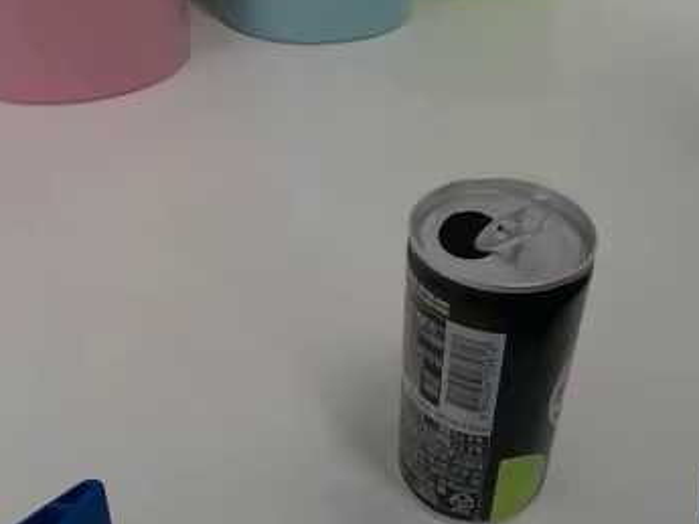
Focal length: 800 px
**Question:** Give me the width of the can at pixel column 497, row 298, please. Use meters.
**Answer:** Maybe 0.050 m.

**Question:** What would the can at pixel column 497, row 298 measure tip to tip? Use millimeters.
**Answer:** Approximately 112 mm.

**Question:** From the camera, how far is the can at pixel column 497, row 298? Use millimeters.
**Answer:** It's roughly 205 mm from the lens.

